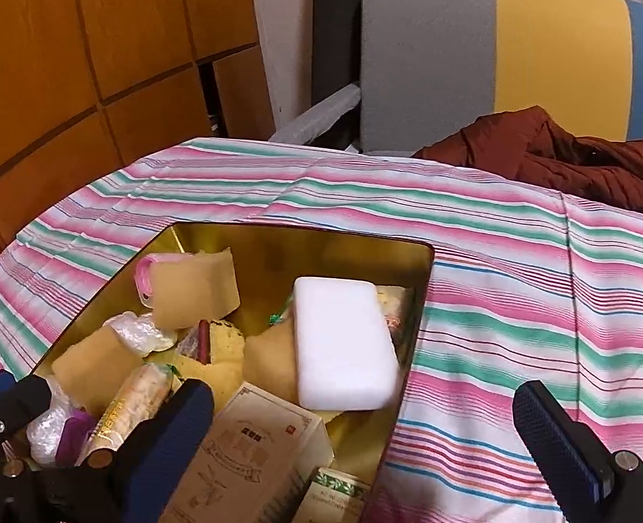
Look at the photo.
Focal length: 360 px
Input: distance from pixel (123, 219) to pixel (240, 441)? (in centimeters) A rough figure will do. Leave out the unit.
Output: 48
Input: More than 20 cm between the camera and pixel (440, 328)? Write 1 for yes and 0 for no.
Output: 1
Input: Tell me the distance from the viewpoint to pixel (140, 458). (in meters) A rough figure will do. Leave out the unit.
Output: 0.07
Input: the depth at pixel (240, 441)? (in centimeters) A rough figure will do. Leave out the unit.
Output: 16
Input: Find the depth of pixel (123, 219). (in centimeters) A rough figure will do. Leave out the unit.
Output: 51
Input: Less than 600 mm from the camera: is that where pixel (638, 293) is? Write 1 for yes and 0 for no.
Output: 1
